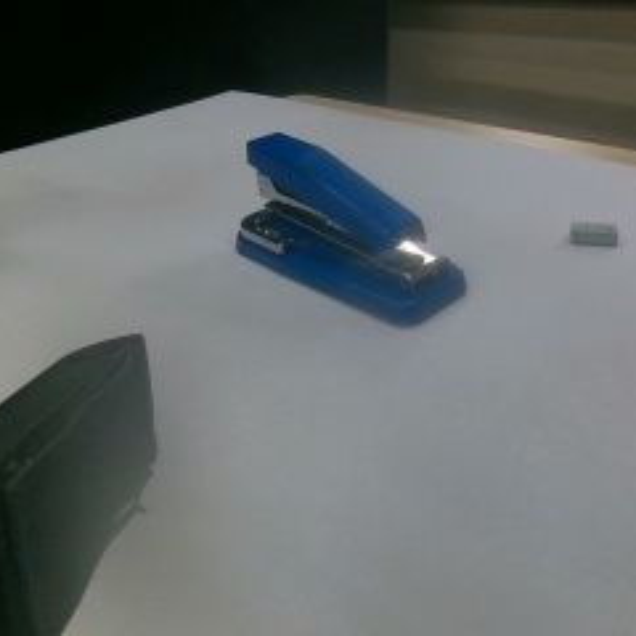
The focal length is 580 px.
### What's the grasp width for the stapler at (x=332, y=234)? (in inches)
roughly 2.2 inches

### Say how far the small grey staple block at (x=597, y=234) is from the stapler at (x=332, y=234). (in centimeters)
roughly 14.4 centimeters

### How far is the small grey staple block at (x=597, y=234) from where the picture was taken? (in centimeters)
roughly 31.3 centimeters

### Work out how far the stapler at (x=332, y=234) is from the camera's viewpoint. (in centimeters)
roughly 29.0 centimeters

